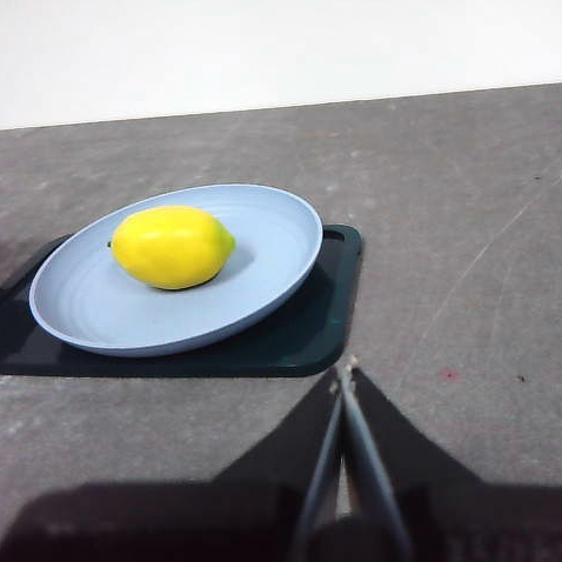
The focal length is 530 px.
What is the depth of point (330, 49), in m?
0.695
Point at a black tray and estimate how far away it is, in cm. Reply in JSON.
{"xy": [299, 341], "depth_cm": 31.4}
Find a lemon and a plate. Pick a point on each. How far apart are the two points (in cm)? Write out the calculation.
Lemon: pixel (173, 247), depth: about 34.0 cm
Plate: pixel (84, 300), depth: about 36.7 cm
Gap across the image: about 7.8 cm
Depth gap = 36.7 - 34.0 = 2.7 cm
Distance = sqrt(gap across the image^2 + depth gap^2) = sqrt(7.8^2 + 2.7^2) = 8.3 cm
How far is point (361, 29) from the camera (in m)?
0.678
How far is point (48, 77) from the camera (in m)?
0.754
